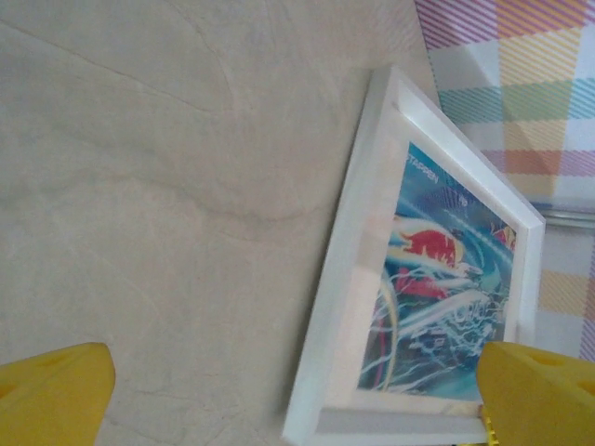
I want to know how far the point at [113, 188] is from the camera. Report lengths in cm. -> 16.5
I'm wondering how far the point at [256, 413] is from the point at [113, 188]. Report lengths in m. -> 0.205
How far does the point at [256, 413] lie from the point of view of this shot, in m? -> 0.279
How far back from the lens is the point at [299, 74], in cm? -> 26.6
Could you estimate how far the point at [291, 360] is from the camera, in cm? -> 31.1
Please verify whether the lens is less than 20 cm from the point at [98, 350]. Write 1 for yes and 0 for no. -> 1
